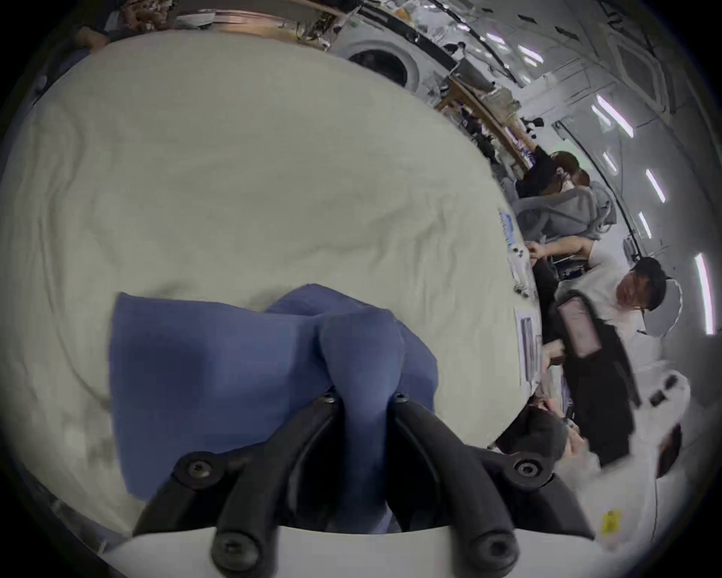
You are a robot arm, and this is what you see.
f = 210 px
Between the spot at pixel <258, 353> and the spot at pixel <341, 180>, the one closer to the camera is the spot at pixel <258, 353>.
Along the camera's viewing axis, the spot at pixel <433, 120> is 57.7 centimetres out.
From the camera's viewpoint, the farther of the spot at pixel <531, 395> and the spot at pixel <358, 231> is the spot at pixel <531, 395>.
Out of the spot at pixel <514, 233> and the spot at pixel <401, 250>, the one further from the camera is the spot at pixel <514, 233>.
